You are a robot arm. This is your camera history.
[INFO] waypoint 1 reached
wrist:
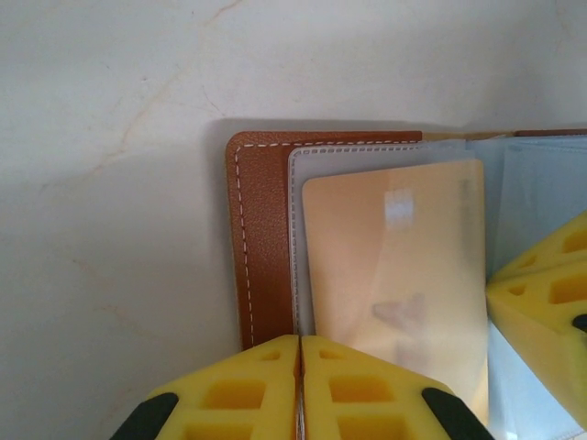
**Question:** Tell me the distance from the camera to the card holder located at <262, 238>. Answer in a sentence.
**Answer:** Its depth is about 8.9 cm.

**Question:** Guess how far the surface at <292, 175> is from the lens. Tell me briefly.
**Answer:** Somewhere near 9.0 cm.

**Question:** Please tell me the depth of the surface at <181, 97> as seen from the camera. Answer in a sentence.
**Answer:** It's 8.4 cm away.

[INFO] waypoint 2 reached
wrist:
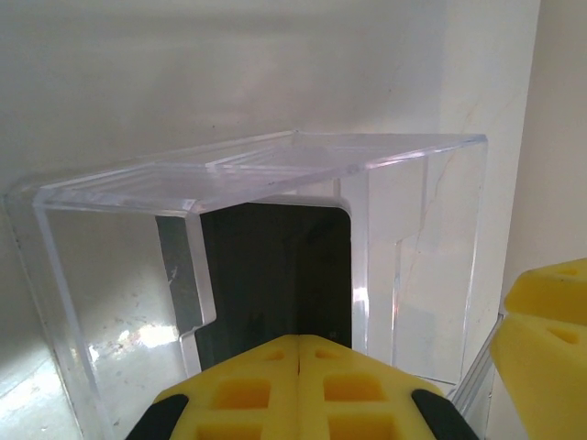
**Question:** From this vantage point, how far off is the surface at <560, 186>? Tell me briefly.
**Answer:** 44.9 cm or so.

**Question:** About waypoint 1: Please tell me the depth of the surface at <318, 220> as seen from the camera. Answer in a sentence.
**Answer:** The camera is 9.1 cm from the surface at <318, 220>.

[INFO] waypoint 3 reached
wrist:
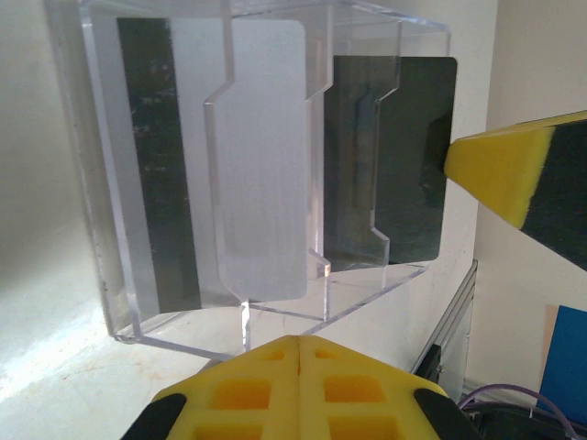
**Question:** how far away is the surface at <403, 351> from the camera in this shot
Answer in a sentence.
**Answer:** The depth is 37.8 cm.

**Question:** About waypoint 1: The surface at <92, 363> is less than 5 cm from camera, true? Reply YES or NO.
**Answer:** NO

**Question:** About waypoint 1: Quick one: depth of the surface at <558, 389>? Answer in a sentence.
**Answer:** The camera is 8.6 cm from the surface at <558, 389>.

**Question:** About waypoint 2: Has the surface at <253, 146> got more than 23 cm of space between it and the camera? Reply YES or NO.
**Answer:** NO

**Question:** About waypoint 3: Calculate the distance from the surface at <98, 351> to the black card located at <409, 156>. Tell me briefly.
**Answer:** Straight line: 13.1 cm.

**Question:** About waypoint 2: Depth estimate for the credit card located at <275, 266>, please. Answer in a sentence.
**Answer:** That's 9.3 cm.

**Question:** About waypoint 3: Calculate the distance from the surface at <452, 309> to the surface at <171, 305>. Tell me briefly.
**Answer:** Approximately 49.0 cm.

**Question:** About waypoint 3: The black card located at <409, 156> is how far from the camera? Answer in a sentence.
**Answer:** Its depth is about 14.1 cm.

